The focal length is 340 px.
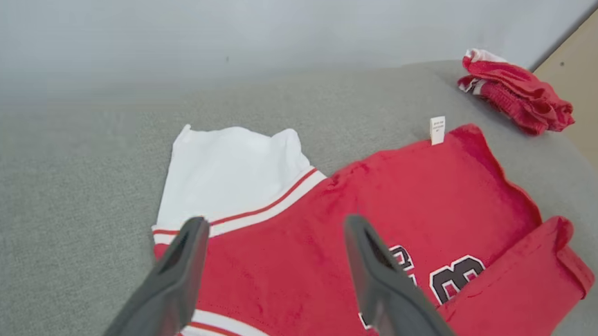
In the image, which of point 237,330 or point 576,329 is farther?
point 576,329

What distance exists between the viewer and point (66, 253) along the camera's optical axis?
0.691ft

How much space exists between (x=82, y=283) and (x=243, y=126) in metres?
0.196

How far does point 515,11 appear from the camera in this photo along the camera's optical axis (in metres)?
0.918

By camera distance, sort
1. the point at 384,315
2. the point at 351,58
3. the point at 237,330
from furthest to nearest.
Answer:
the point at 351,58 > the point at 237,330 > the point at 384,315

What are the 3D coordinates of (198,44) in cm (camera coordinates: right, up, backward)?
(-16.0, 19.6, -52.8)

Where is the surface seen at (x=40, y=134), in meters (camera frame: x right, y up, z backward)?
(-0.218, 0.029, -0.265)

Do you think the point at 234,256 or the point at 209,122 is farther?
the point at 209,122

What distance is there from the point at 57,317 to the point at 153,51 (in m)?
0.412

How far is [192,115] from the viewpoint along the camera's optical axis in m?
0.328

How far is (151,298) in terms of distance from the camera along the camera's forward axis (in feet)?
0.223

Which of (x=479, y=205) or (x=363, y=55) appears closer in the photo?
(x=479, y=205)

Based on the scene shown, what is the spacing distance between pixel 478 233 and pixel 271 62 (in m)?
0.453

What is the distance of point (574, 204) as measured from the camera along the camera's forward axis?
0.452 meters

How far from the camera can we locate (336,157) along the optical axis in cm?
34.8

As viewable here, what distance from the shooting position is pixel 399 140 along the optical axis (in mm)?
402

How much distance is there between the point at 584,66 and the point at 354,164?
1.162 metres

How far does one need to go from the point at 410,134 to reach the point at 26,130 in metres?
0.390

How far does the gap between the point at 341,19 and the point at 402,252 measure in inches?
19.51

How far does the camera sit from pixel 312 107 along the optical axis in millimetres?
393

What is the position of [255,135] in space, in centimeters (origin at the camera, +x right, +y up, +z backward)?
(-4.2, 3.1, -31.8)

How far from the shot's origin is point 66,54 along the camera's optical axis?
42.1cm

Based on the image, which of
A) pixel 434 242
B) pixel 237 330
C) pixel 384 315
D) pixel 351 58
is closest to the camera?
pixel 384 315
